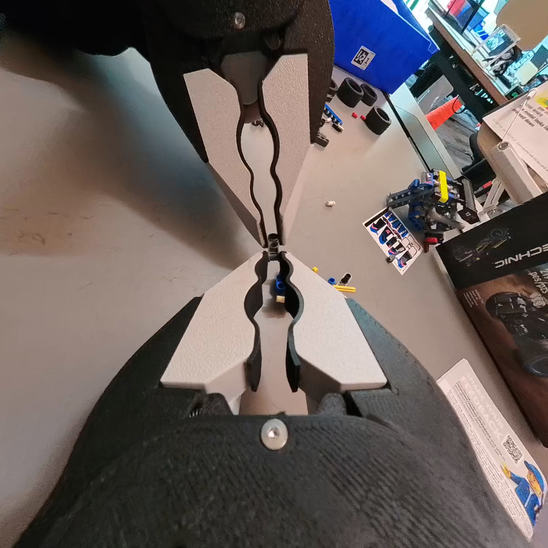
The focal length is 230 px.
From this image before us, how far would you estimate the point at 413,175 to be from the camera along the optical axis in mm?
418

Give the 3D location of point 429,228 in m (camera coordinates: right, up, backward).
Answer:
(0.228, 0.067, -0.336)

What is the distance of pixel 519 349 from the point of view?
0.871 feet

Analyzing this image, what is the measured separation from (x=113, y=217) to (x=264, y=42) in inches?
5.34

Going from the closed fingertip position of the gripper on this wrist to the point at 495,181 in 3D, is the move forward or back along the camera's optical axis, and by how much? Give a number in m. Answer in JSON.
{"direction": "forward", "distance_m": 0.220}

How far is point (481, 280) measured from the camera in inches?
11.39

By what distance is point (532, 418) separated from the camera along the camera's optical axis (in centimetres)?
26.3

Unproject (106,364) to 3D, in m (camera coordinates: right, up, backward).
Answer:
(-0.090, -0.049, -0.123)

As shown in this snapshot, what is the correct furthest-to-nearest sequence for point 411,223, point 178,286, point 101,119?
point 411,223
point 101,119
point 178,286

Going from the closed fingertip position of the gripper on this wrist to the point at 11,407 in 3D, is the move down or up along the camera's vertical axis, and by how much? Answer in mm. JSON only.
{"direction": "down", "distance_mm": 74}

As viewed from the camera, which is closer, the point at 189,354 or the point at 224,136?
the point at 189,354

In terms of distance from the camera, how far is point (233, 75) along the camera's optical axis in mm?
135

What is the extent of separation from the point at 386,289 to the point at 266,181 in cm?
17.5

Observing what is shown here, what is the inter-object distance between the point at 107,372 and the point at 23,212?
0.347 feet

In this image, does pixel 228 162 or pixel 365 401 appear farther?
pixel 228 162

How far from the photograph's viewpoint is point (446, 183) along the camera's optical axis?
29.7cm

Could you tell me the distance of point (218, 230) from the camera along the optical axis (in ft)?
0.615

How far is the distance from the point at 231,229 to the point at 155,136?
104mm

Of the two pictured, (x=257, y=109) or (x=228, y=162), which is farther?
(x=257, y=109)

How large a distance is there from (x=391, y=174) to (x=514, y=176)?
156mm

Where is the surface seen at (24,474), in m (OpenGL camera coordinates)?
(-0.105, -0.084, -0.097)

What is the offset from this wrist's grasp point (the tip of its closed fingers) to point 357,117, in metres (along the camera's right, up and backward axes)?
(0.148, 0.263, -0.255)

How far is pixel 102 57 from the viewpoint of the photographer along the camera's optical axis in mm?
205

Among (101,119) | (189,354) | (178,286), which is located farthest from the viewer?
(101,119)

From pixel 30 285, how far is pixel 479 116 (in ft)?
6.941

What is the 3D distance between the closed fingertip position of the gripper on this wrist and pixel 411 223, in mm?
283

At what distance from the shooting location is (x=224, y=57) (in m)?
0.126
